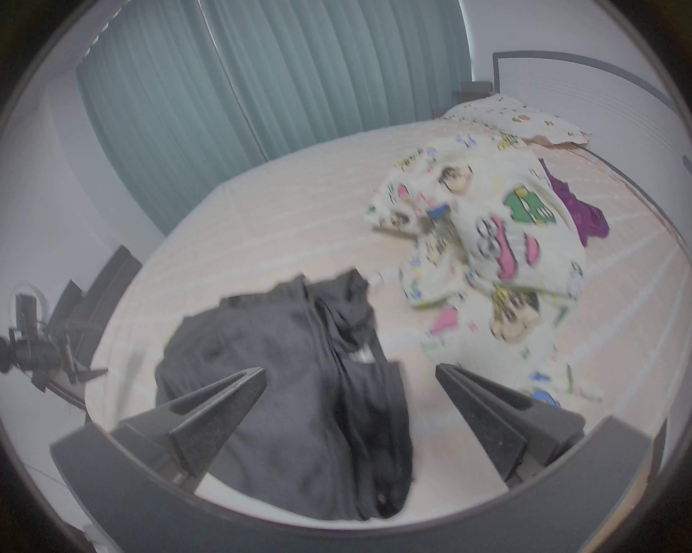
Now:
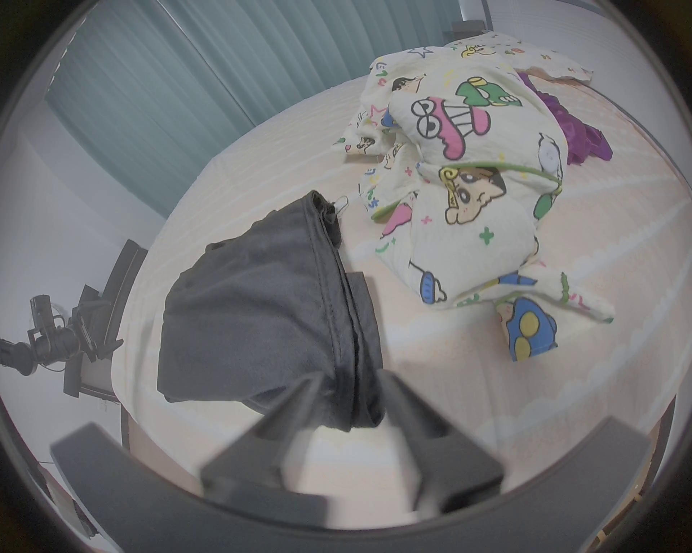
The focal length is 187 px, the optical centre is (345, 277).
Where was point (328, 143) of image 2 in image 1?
[354, 205]
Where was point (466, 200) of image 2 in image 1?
[512, 320]
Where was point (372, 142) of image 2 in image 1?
[406, 220]
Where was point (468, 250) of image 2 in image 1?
[509, 363]
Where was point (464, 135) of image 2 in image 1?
[518, 263]
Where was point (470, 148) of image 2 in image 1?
[520, 274]
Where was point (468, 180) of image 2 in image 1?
[515, 304]
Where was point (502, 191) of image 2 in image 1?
[538, 314]
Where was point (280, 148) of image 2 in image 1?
[299, 196]
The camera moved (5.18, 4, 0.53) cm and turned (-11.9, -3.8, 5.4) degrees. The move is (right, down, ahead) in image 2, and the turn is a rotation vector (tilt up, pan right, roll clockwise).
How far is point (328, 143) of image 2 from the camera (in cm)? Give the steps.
Same point in image 1: (354, 205)
Lens distortion: too large to triangulate
Depth ≈ 30.6 cm
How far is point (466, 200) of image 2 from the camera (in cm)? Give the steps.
Same point in image 1: (512, 320)
Lens distortion: too large to triangulate
Depth ≈ 8.7 cm
